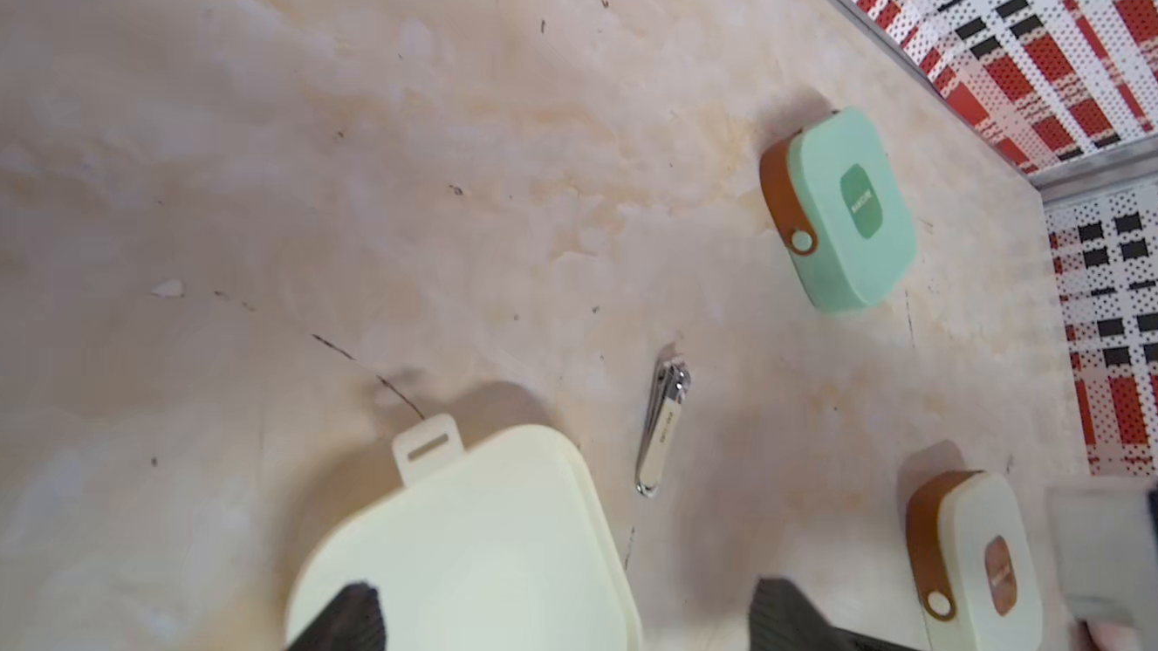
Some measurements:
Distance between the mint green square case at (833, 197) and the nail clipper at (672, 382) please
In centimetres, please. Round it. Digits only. 16
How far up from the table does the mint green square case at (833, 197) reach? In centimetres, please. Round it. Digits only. 3
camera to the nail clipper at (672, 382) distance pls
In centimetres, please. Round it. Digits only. 26
